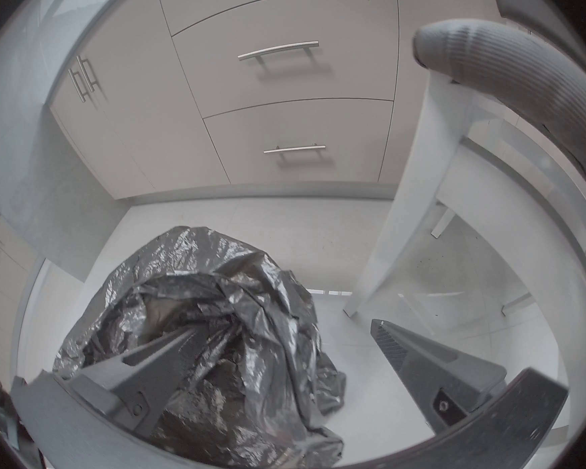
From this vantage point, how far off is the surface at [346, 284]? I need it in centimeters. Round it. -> 42 cm
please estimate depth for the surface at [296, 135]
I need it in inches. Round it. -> 15 in
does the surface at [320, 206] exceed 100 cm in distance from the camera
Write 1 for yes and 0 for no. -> 0
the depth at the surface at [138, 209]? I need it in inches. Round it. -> 30 in
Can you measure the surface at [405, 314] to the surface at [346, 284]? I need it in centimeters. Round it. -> 16 cm
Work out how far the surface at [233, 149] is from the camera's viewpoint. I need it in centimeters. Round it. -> 44 cm
